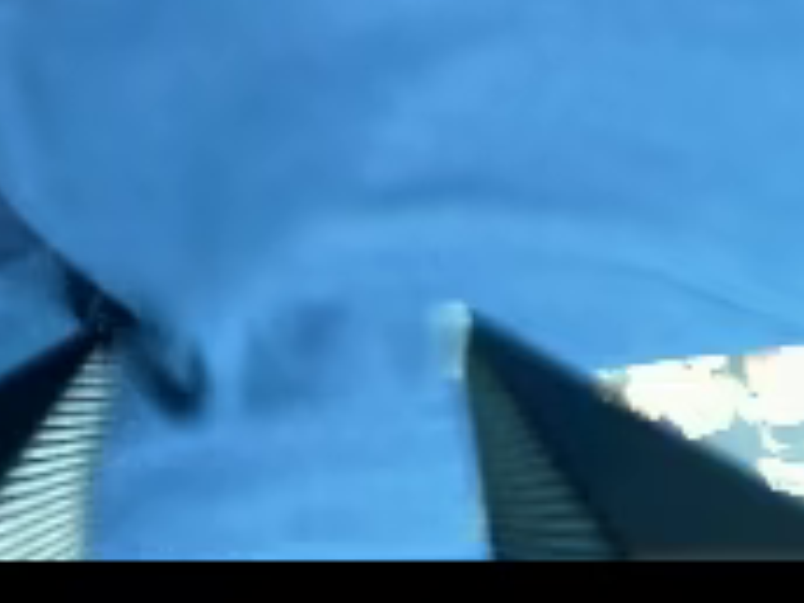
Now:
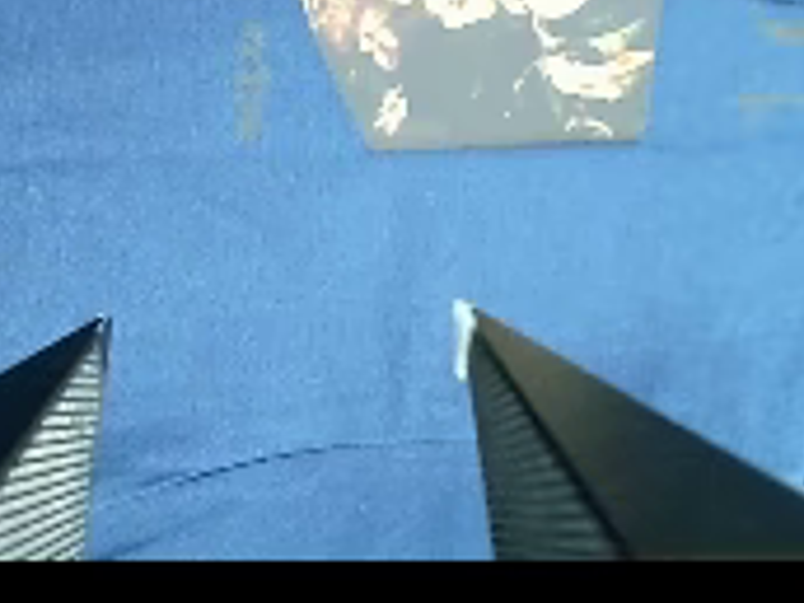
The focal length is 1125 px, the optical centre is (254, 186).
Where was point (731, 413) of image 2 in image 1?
out of view
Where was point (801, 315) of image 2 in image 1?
out of view
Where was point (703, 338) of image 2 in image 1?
out of view
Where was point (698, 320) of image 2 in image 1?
out of view
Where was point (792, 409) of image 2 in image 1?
out of view
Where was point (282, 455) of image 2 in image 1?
out of view
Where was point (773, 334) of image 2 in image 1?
out of view
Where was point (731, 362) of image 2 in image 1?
out of view
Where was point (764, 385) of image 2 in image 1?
out of view
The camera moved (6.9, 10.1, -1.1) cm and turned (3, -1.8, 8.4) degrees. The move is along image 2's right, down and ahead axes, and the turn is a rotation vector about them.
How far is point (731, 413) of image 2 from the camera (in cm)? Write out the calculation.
In image 1: out of view, so can't triangulate
Estimated depth ≈ 35.8 cm
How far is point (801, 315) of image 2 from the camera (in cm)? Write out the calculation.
In image 1: out of view, so can't triangulate
Estimated depth ≈ 35.9 cm
